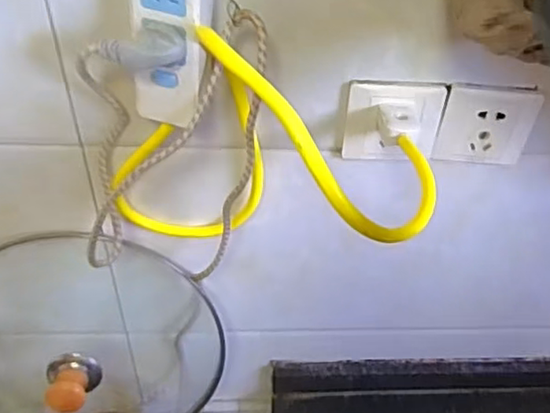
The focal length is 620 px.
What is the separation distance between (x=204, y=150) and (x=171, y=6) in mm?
168

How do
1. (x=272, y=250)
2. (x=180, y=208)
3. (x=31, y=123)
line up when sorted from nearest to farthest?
(x=31, y=123), (x=180, y=208), (x=272, y=250)

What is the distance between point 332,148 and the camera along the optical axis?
0.581 m

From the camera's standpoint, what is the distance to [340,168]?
2.020 ft

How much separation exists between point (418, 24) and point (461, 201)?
0.236 metres

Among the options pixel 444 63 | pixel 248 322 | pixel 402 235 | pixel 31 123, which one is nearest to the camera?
pixel 402 235

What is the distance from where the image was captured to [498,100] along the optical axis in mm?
529

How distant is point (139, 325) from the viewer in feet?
2.636

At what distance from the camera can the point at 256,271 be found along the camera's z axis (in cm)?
72.2

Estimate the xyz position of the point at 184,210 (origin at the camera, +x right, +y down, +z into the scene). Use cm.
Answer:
(-8.8, 0.2, 63.0)

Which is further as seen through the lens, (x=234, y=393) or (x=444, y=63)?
(x=234, y=393)

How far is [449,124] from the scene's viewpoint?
1.804ft

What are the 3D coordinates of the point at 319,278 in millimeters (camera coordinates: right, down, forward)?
(52, 82, 733)

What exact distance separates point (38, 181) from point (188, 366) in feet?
1.061

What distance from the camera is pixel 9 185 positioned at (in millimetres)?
625

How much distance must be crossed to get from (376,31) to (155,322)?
48.2 centimetres

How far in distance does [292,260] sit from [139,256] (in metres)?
0.166

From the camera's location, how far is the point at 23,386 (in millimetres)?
848

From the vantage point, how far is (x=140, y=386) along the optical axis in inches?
34.91

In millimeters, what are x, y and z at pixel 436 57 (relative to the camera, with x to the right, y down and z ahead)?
(134, -124, 499)

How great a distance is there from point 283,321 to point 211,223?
20.0 cm

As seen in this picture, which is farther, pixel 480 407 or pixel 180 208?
pixel 480 407
